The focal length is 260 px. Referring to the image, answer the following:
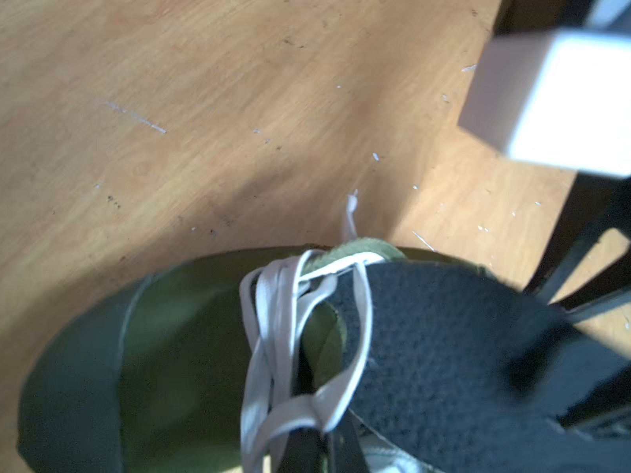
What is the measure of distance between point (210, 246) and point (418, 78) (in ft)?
0.853

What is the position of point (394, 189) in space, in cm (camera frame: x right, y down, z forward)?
(7.1, -4.0, 24.1)

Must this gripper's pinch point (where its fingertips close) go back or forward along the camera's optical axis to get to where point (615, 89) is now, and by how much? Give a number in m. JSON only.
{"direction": "back", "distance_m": 0.045}

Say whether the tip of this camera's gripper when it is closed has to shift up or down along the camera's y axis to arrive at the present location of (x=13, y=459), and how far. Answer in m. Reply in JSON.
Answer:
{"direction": "down", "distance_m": 0.065}

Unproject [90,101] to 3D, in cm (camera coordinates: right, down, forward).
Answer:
(-16.9, -9.5, 19.9)

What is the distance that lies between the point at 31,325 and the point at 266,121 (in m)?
0.206

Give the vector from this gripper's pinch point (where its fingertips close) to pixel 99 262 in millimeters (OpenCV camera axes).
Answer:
(-144, -35, 81)

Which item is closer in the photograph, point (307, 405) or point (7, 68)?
point (307, 405)

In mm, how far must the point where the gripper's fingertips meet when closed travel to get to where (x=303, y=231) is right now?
130

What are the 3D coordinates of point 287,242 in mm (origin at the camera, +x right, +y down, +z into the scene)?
(-22, 4, 208)

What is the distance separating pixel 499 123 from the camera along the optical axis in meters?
0.069

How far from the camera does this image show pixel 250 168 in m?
0.215

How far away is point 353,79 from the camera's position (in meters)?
0.259

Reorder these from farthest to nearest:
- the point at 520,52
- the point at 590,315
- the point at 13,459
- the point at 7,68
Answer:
the point at 7,68
the point at 13,459
the point at 590,315
the point at 520,52

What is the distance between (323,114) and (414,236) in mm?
131

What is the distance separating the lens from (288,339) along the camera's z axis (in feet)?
0.298

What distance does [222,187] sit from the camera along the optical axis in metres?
0.206

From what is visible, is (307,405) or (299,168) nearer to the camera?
(307,405)

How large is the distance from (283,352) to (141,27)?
0.905 ft

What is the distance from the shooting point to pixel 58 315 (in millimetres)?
165

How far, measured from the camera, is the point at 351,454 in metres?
0.062

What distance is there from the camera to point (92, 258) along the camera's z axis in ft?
0.577

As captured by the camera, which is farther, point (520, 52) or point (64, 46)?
point (64, 46)

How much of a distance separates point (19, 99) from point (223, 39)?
0.511ft

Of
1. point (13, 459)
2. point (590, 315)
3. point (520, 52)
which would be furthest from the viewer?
point (13, 459)

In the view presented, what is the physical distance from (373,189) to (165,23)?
0.224 meters

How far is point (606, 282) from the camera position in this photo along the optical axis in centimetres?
11.1
